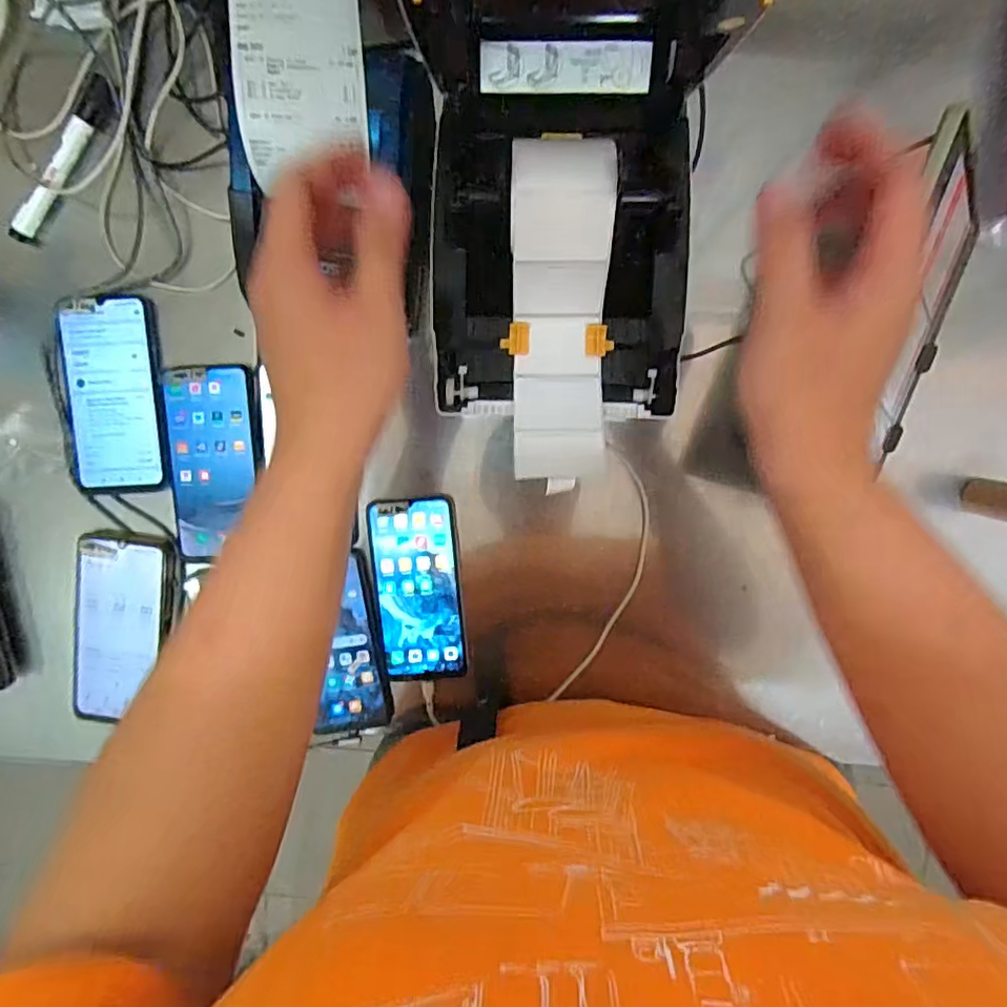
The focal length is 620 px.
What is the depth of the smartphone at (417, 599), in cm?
54.5
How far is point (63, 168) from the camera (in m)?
0.482
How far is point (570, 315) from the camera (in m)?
0.388
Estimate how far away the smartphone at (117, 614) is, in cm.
54.2
